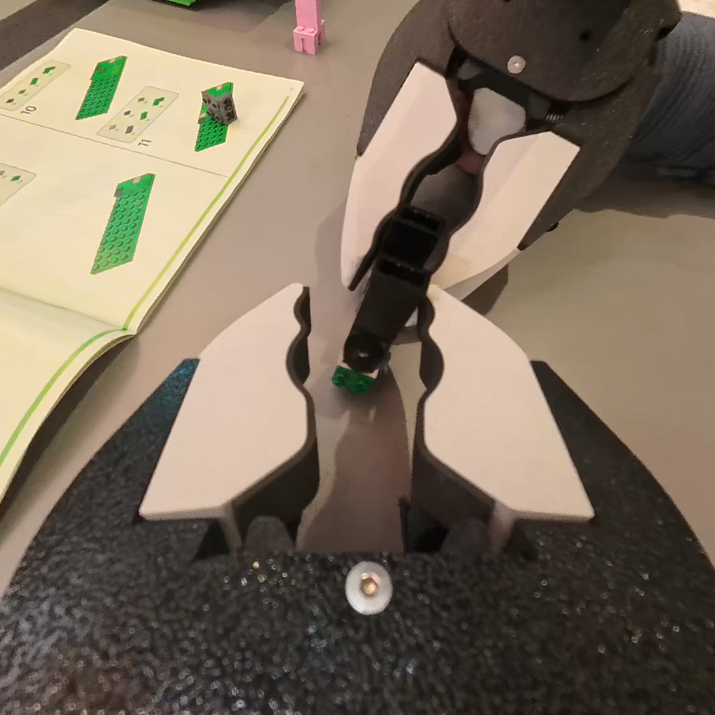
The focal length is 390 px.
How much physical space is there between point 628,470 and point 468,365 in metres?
0.036

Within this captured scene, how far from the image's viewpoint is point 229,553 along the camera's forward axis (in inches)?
2.80

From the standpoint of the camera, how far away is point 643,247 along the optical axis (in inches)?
8.18

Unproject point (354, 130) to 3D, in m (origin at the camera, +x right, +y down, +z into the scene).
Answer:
(-0.002, -0.148, 0.237)

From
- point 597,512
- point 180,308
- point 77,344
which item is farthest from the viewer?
point 180,308

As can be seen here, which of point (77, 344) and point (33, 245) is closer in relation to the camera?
point (77, 344)

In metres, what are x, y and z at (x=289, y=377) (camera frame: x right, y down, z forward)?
(-0.015, 0.004, 0.089)

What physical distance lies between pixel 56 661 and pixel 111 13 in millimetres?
410

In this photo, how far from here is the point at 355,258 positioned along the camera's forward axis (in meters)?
0.163

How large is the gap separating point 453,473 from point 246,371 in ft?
0.164

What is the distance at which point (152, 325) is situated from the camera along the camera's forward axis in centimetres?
17.8

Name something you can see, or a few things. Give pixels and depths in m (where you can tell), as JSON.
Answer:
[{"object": "open instruction booklet", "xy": [51, 229], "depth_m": 0.192}, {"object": "black lego column", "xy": [403, 254]}, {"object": "small green plate", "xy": [351, 382], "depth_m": 0.159}, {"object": "dark grey brick", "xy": [218, 106], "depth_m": 0.219}]

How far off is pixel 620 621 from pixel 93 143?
29.7 cm

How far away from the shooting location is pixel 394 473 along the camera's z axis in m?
0.157

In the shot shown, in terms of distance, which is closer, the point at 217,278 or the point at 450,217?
the point at 217,278

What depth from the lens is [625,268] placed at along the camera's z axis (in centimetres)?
20.2

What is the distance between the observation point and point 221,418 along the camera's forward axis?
0.080 m

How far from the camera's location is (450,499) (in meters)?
0.073
